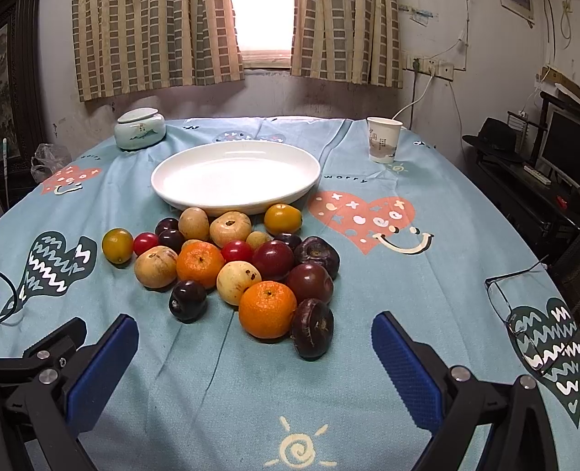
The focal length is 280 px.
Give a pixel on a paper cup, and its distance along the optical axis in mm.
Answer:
(383, 139), 501 mm

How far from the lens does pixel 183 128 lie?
662mm

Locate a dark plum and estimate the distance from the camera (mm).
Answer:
(313, 327), 192 mm

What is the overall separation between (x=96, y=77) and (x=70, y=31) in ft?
1.346

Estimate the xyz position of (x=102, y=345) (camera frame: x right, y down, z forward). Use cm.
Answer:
(-6.2, 3.8, 7.5)

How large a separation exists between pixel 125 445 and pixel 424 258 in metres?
0.333

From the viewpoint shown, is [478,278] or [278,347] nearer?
[278,347]

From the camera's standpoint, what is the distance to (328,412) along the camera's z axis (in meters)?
0.163

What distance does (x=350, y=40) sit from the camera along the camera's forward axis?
33.94 inches

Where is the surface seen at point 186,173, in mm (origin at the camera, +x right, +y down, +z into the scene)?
(-174, -106, 448)

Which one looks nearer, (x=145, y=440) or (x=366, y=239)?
(x=145, y=440)

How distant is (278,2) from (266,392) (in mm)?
1326

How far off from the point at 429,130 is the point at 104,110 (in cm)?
166.2

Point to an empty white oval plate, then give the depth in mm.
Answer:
[235, 177], 441 mm

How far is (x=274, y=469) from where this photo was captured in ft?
0.416

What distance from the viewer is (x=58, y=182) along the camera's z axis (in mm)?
437

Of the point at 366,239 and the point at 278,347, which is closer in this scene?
the point at 278,347

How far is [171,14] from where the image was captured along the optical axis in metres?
0.822

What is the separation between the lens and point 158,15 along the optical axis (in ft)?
2.655

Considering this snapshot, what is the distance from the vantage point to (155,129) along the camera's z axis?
596 mm
